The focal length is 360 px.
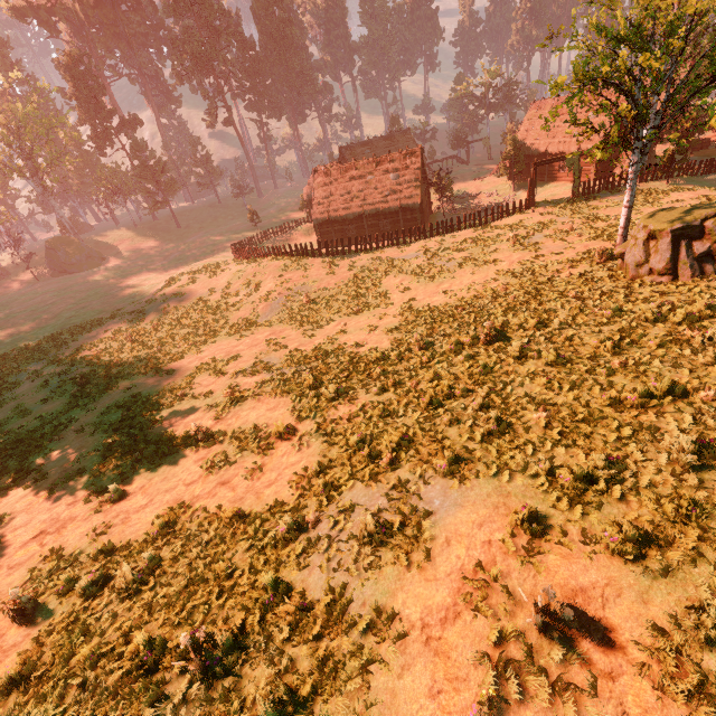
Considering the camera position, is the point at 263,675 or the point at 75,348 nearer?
the point at 263,675

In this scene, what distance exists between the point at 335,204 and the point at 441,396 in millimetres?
34956

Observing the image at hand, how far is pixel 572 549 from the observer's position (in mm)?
5492

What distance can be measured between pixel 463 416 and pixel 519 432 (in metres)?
1.48

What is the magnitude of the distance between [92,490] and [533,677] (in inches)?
534

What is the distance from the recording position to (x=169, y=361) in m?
20.6

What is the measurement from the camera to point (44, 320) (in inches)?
1355

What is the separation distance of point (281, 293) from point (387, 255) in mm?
9323

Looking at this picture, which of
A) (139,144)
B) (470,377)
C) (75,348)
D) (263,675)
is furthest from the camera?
(139,144)

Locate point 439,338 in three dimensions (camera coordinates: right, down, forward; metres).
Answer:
(3.40, -0.82, 15.02)

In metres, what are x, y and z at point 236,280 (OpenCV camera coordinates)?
(-9.74, -6.24, 28.73)

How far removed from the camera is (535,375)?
32.7ft

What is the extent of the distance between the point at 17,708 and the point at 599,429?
12018mm

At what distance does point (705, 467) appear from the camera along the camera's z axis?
602cm

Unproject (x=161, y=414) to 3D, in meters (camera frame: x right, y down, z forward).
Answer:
(-8.57, 2.47, 15.62)

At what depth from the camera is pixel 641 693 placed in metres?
3.99

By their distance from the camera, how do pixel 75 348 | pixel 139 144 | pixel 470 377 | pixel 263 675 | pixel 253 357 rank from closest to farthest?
pixel 263 675, pixel 470 377, pixel 253 357, pixel 75 348, pixel 139 144

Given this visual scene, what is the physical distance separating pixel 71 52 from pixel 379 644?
7804 centimetres

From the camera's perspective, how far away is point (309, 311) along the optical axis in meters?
23.5

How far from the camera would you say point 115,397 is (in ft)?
59.8

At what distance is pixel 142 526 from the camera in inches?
398

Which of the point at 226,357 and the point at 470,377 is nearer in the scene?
the point at 470,377

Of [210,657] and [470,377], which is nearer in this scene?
[210,657]
